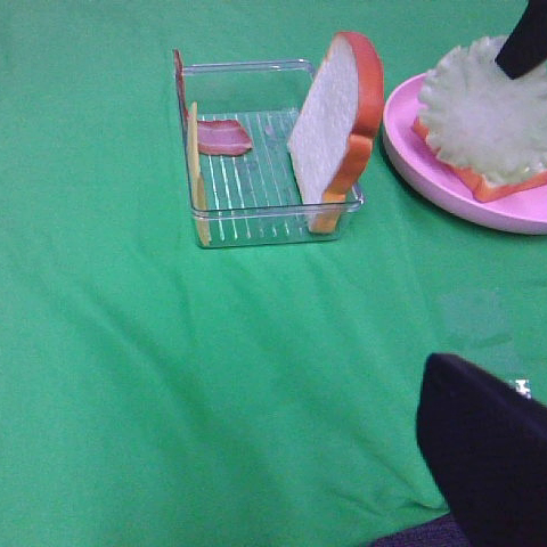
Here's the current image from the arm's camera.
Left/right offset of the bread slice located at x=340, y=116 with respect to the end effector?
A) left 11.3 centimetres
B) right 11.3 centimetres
B)
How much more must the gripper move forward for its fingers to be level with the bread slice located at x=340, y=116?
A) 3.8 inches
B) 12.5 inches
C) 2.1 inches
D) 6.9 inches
B)
